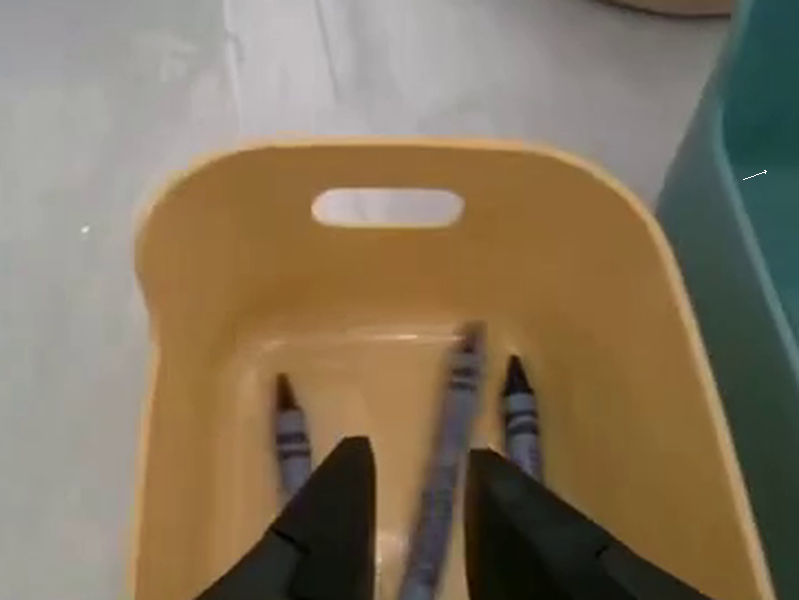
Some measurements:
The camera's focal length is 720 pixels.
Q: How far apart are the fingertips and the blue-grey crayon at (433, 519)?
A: I'd put it at 6.5 centimeters.
